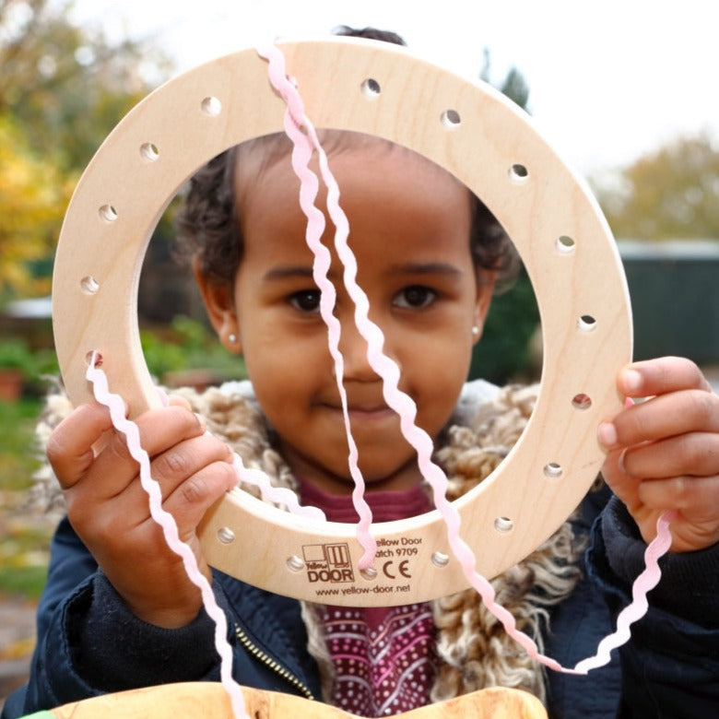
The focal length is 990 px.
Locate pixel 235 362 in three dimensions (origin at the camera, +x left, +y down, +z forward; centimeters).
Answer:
(63, 2, 505)

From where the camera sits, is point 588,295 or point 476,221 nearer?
point 588,295

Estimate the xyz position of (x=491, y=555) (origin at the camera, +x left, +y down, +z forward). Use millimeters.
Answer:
(-96, 143, 720)

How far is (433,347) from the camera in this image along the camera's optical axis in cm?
99

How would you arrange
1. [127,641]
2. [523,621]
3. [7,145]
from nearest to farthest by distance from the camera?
1. [127,641]
2. [523,621]
3. [7,145]

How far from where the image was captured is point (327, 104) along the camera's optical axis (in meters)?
0.65

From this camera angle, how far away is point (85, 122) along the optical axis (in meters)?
6.25

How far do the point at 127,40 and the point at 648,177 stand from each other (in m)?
5.93

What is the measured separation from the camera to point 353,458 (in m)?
0.71

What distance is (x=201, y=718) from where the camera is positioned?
623mm

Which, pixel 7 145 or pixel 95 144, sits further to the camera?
pixel 95 144

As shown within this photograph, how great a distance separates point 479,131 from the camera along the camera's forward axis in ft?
2.12

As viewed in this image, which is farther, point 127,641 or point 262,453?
point 262,453

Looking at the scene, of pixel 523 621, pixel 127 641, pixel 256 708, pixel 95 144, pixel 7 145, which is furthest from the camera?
pixel 95 144

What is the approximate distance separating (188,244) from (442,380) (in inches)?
16.6

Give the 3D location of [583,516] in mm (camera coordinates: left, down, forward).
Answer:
(-236, 165, 1037)

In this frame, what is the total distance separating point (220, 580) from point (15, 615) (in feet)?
5.03

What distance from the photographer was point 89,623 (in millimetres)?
829

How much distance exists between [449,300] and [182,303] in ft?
19.5

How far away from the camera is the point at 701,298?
7.25 metres

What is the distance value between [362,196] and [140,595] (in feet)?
1.33

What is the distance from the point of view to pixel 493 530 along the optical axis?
0.72 metres

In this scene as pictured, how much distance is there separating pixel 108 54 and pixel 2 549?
240 centimetres
